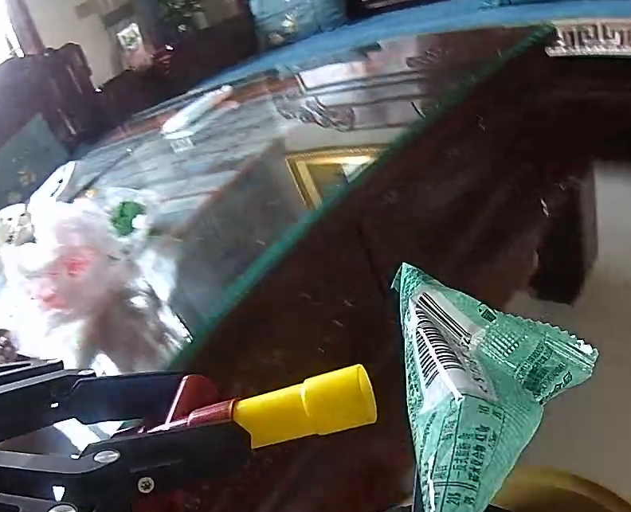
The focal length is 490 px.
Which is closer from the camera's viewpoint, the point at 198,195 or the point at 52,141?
the point at 198,195

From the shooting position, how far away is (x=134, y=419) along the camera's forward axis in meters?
0.187

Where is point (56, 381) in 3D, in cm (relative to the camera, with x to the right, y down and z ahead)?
(-10.7, 4.3, 17.4)

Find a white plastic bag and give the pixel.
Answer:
(72, 270)

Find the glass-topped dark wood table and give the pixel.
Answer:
(295, 262)

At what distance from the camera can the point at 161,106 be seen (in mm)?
1363

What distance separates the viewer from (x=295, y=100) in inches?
25.08

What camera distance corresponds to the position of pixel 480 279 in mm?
502

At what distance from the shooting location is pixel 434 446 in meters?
0.083

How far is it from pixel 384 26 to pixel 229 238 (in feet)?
4.551

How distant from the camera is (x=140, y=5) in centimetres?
229.2

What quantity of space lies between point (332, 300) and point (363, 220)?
0.216 ft

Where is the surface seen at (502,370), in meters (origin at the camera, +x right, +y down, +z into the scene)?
(0.040, 0.024, 0.097)

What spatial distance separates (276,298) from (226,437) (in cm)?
17.8

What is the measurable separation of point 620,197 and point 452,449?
1180mm

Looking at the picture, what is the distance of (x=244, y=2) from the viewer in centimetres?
223.1

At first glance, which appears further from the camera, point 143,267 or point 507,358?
point 143,267

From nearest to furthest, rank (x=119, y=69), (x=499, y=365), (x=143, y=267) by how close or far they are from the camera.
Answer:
(x=499, y=365) → (x=143, y=267) → (x=119, y=69)

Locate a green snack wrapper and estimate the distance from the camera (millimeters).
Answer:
(479,389), 88 millimeters

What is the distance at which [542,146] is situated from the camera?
2.042ft
